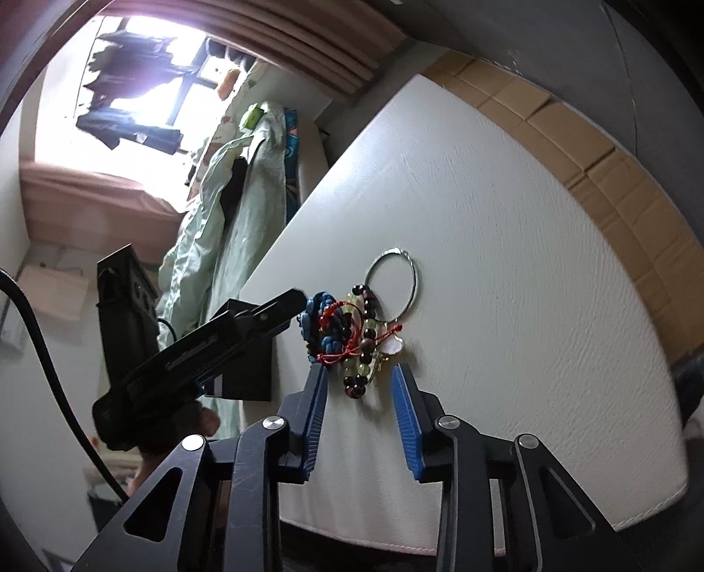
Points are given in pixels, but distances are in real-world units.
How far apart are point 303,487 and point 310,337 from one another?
5.43 inches

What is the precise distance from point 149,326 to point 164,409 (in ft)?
0.19

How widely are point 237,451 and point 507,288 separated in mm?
123

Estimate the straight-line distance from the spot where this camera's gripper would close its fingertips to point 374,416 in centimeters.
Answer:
4.8

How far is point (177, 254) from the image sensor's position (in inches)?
45.52

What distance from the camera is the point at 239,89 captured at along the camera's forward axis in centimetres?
108.5

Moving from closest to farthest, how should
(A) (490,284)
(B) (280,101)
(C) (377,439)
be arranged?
(A) (490,284)
(C) (377,439)
(B) (280,101)

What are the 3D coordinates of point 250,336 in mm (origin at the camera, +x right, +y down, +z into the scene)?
(-55, 18, 135)

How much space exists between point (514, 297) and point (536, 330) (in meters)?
0.02

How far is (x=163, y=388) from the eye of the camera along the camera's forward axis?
0.10 meters

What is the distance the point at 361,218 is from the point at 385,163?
0.175 ft

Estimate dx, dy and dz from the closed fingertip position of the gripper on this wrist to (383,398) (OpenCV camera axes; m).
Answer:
(0.016, 0.022, 0.030)

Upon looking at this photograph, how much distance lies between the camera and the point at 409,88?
0.20 meters

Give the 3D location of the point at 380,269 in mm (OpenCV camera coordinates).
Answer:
(17, -23, 186)

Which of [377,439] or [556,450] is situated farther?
[377,439]

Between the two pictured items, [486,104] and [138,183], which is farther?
[138,183]

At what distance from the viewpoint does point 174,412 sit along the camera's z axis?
115 millimetres

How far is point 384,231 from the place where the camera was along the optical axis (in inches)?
7.44

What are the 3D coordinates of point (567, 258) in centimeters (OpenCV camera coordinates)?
(9.0, -1.9, 8.8)

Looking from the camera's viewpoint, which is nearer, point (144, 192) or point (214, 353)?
point (214, 353)

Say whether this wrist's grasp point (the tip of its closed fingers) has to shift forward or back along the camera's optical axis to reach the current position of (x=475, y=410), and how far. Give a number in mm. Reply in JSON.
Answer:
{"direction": "back", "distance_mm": 19}

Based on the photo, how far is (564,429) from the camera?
0.244ft

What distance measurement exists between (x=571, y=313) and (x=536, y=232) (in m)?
0.04

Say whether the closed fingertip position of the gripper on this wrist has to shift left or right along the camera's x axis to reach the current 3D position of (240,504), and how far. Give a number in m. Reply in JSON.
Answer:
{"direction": "left", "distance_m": 0.026}

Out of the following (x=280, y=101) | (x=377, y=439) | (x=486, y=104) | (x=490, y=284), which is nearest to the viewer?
(x=490, y=284)

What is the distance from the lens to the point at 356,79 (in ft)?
3.56

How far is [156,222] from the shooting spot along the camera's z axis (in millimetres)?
1579
